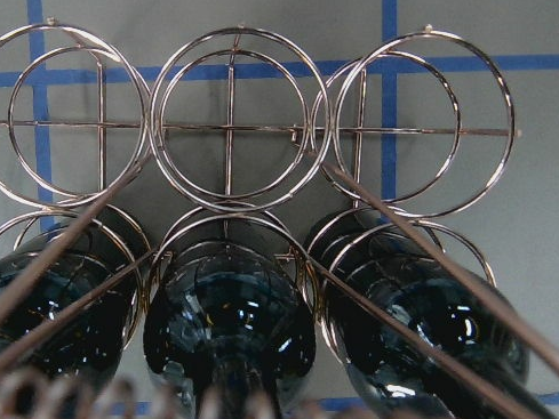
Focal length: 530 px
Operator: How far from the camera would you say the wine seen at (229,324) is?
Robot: Estimated at 0.188 meters.
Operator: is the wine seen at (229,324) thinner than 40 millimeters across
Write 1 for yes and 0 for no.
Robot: 0
